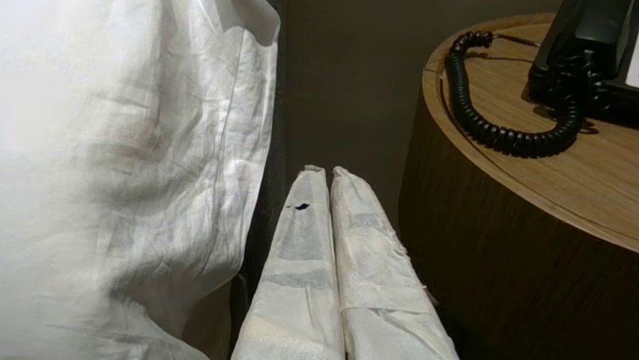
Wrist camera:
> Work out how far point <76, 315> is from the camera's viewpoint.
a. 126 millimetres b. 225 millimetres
b.
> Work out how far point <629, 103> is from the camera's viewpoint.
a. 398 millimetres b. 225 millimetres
a.
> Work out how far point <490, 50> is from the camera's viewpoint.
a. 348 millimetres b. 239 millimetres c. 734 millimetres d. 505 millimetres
d.
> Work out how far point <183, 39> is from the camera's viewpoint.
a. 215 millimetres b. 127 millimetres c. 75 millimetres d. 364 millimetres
d.
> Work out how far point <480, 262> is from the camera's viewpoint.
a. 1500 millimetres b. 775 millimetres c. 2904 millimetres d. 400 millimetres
d.
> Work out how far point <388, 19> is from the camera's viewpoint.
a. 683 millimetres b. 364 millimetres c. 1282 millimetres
a.
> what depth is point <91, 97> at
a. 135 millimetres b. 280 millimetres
b.
